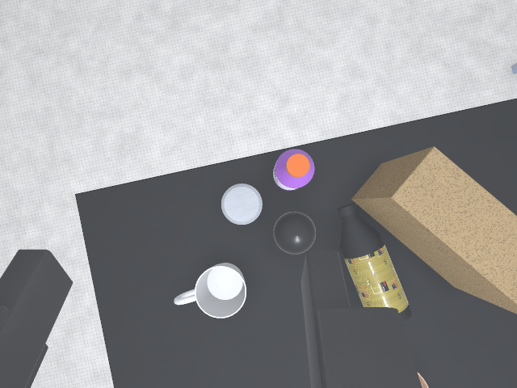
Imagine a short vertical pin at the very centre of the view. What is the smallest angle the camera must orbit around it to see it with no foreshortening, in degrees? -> 88
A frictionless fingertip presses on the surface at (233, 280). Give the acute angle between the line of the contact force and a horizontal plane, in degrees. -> 90
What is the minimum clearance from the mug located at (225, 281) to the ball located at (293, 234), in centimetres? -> 7.0
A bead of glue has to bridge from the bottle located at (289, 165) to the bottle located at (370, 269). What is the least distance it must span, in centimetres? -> 6.5
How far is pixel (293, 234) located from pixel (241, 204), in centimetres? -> 10.9
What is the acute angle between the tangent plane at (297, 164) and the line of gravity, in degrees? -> 90
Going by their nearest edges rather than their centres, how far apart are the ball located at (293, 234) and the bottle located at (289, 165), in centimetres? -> 3.5
